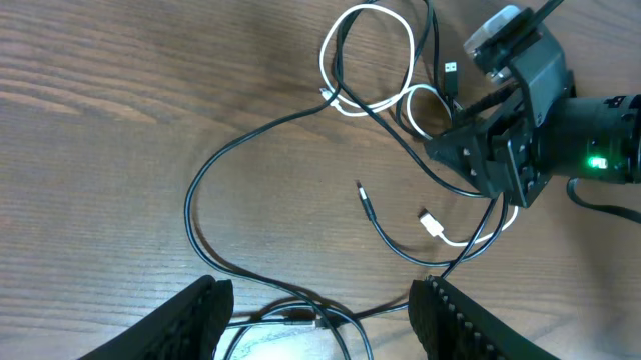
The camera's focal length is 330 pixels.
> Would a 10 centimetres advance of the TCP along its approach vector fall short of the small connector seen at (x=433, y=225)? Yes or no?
yes
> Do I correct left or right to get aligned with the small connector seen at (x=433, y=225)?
Right!
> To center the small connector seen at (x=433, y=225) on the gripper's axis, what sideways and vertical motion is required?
Right 11.9 centimetres; down 12.6 centimetres
